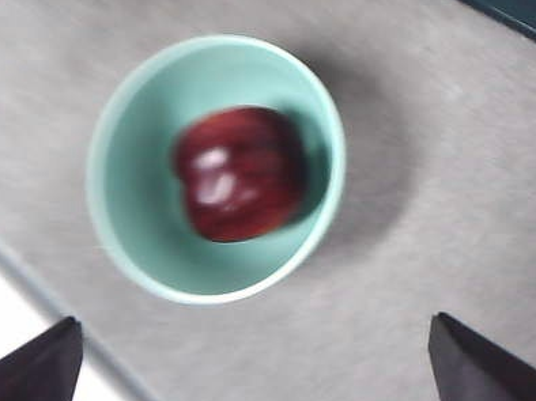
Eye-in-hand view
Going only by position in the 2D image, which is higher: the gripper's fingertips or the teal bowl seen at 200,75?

the teal bowl seen at 200,75

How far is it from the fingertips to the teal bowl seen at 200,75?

approximately 19.5 cm

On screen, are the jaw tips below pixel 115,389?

no

